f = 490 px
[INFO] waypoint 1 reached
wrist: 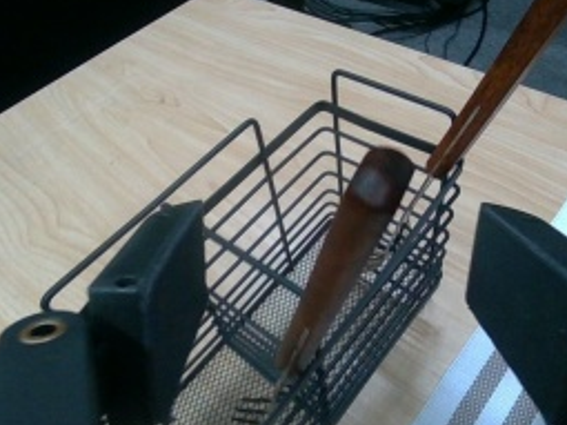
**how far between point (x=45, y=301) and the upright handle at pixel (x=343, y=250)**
115 mm.

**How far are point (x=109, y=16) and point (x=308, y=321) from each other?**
1233 mm.

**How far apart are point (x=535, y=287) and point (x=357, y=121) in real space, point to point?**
167 mm.

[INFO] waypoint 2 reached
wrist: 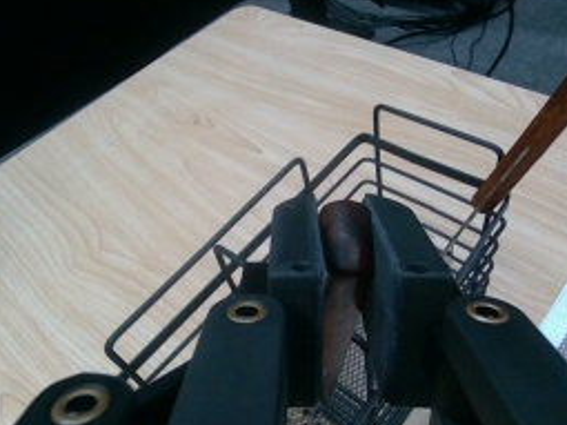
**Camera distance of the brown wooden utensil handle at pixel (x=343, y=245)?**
95 mm.

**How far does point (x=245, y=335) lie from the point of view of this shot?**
66 mm.

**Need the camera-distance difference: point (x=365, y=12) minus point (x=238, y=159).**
1262 mm.

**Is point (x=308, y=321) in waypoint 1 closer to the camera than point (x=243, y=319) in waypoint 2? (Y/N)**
N.

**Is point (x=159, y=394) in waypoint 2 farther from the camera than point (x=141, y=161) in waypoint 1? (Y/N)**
N.

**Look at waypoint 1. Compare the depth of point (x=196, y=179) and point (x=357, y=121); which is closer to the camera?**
Point (x=357, y=121).

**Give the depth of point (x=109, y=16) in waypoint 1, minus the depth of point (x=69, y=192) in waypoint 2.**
704 mm.

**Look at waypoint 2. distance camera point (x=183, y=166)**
459 mm.

